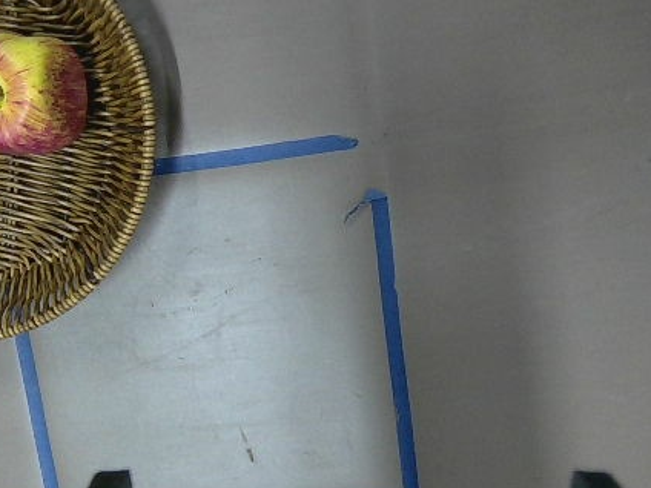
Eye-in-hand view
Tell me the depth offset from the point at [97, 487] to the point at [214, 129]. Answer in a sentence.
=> Subtracting the depth of the point at [97, 487] from that of the point at [214, 129] gives 29.8 centimeters.
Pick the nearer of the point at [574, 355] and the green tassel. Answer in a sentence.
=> There isn't a green tassel in this view.
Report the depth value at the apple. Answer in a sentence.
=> Looking through the camera, the apple is about 35.4 centimeters away.
